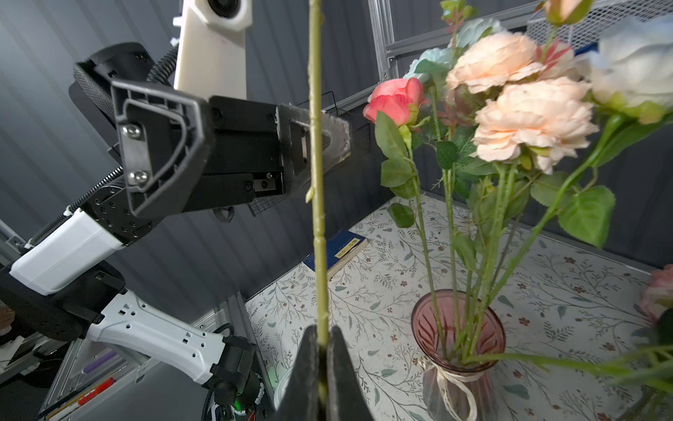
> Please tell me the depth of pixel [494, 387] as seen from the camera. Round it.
39 cm.
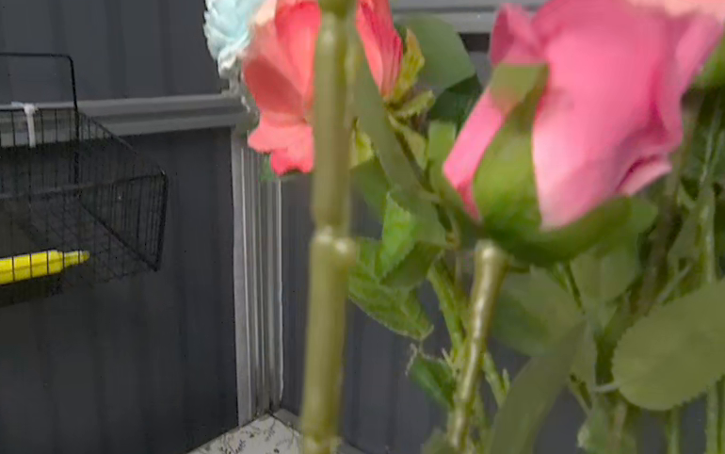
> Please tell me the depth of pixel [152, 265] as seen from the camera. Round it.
54 cm.
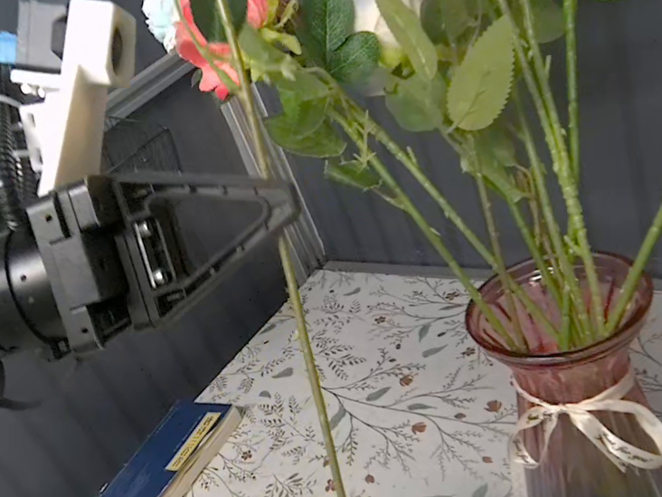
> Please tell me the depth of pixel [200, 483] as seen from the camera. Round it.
69 cm.
